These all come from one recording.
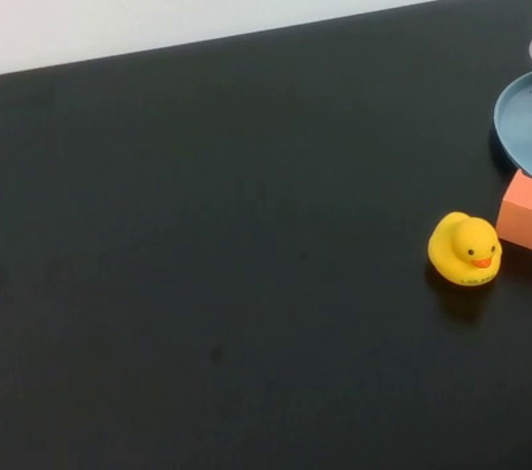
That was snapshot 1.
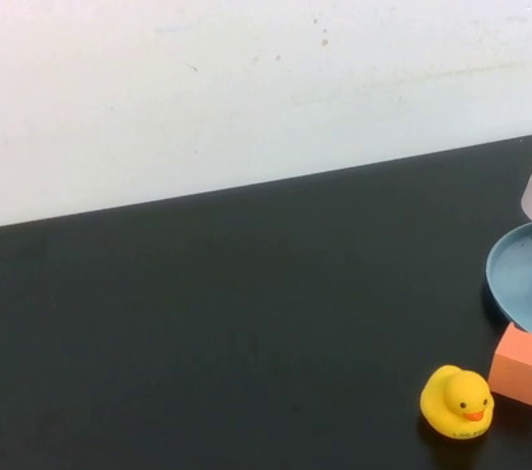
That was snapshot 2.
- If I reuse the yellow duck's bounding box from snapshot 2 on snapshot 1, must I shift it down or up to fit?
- Up.
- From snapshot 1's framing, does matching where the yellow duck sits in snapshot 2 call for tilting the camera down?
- No.
